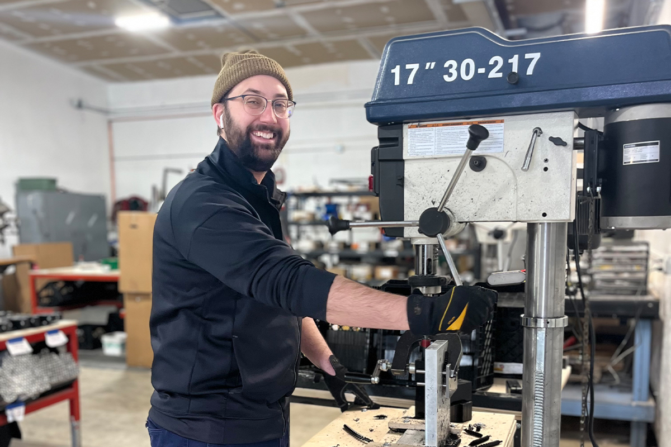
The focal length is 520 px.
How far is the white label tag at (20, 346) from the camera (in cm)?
245.3
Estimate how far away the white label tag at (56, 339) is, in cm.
264.3
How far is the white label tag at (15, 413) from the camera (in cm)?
235.0
